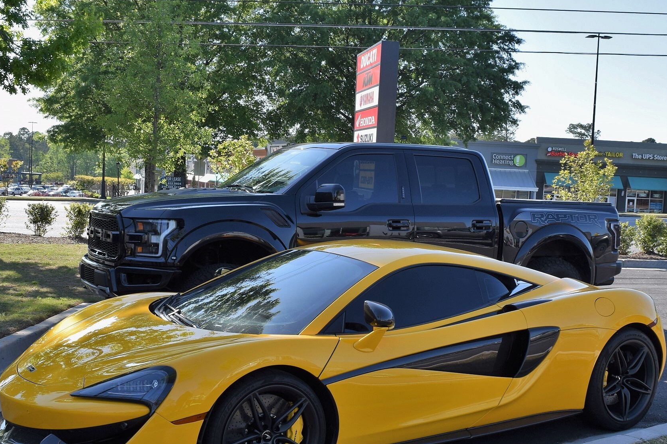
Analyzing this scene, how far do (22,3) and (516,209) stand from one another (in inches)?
393

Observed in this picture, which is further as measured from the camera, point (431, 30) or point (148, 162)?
point (431, 30)

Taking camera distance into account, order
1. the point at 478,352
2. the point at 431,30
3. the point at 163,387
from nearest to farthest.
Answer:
1. the point at 163,387
2. the point at 478,352
3. the point at 431,30

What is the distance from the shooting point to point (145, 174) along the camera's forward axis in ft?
76.9

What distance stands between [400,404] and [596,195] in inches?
754

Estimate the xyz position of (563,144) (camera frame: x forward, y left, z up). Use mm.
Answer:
(58416, -18527, 6265)

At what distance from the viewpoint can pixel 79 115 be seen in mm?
34771

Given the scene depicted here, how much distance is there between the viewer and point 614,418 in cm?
496

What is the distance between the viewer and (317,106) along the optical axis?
32375mm

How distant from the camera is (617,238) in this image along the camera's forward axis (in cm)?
830

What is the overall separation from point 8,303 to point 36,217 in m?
9.68

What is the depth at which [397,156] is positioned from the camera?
743 cm

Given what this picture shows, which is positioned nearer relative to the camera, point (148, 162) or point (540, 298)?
point (540, 298)

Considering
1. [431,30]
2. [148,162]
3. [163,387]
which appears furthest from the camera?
[431,30]

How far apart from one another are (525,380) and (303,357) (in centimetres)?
155

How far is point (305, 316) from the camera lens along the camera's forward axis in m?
4.07

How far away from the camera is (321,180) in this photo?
23.3ft

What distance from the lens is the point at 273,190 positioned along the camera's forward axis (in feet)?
23.4

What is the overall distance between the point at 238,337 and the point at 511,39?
106 ft

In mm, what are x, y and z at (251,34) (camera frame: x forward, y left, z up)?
(33162, 3769, 8589)

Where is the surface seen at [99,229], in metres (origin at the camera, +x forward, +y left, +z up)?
(7.06, 2.29, -0.08)

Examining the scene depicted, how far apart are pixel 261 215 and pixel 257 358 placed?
125 inches

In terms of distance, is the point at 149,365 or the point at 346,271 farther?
the point at 346,271
